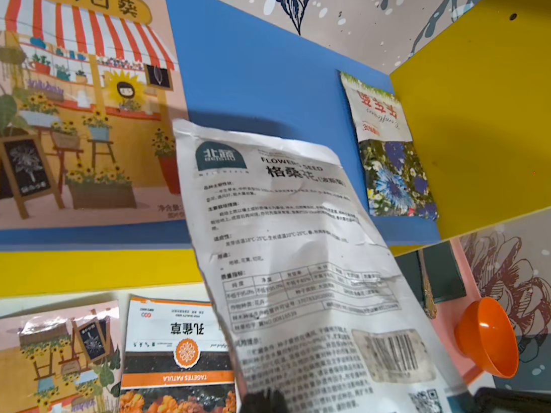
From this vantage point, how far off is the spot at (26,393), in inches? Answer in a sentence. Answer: The estimated depth of the spot at (26,393) from the camera is 9.3 in.
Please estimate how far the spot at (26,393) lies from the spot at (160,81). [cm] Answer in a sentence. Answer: The segment joining the spot at (26,393) and the spot at (160,81) has a length of 22.8 cm.
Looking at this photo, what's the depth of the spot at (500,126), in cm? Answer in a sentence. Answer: The z-distance from the camera to the spot at (500,126) is 32.6 cm.
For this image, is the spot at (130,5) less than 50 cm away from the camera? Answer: Yes
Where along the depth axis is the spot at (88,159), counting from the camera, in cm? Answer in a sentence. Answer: The depth of the spot at (88,159) is 17.5 cm.
